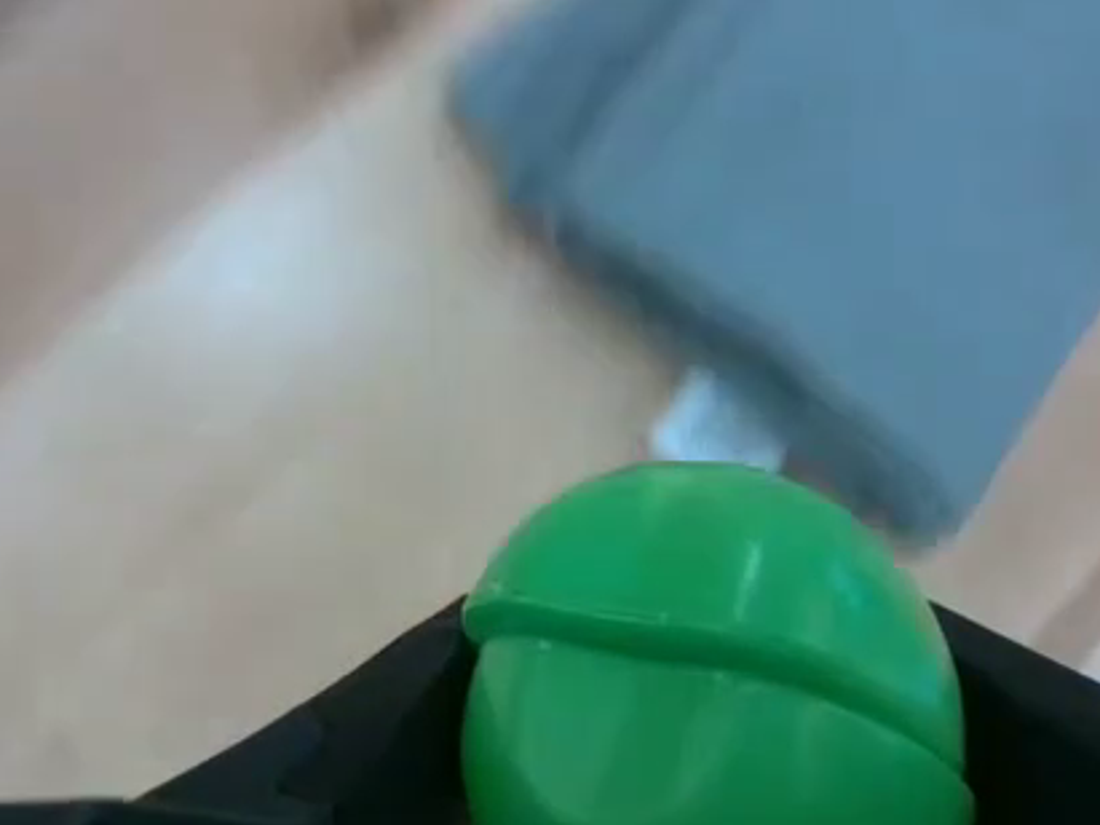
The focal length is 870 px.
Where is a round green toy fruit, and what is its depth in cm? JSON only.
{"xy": [721, 804], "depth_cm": 6.5}
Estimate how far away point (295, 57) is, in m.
0.161
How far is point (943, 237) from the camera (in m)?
0.164
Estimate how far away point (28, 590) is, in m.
0.152
